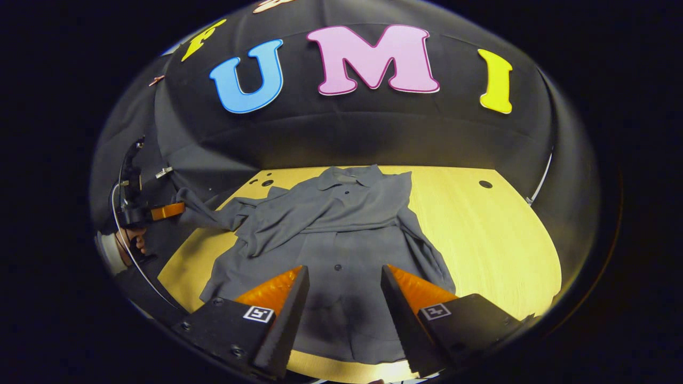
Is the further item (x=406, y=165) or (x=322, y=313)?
(x=406, y=165)

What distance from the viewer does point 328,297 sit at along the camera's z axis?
24.1 cm

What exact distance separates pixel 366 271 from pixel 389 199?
22.0 cm

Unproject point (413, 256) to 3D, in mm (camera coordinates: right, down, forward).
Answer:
(137, 133, 295)

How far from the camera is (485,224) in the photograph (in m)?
0.321

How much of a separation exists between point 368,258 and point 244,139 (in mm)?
681

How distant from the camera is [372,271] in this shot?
280 mm

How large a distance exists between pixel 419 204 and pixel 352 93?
1.362 ft

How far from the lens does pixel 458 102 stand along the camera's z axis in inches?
14.58

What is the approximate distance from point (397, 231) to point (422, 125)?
40.0 centimetres

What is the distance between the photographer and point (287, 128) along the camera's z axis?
0.552 meters

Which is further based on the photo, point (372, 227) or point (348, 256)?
point (372, 227)

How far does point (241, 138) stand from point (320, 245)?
0.598 meters

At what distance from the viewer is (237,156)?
679 mm

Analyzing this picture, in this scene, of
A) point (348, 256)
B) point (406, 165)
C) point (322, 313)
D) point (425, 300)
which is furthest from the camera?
point (406, 165)

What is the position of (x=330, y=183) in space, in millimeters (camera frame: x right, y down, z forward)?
(-43, -47, 574)

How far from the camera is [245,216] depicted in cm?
46.5

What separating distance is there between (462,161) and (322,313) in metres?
0.726

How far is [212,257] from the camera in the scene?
0.337m

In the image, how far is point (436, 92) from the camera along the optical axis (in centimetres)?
36.7

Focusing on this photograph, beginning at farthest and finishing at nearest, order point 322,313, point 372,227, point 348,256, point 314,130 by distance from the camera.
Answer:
1. point 314,130
2. point 372,227
3. point 348,256
4. point 322,313

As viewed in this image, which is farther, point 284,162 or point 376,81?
point 284,162

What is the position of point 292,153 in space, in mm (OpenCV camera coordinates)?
(-204, -196, 651)
